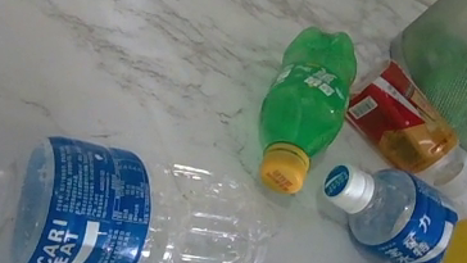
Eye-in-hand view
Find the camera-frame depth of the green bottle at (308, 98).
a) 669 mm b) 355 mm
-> b)
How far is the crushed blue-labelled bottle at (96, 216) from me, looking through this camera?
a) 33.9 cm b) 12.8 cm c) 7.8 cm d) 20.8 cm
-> d)
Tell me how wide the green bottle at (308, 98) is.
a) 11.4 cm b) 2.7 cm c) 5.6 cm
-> c)
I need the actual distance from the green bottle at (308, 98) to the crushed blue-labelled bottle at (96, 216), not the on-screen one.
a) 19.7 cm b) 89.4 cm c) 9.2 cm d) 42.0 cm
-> a)
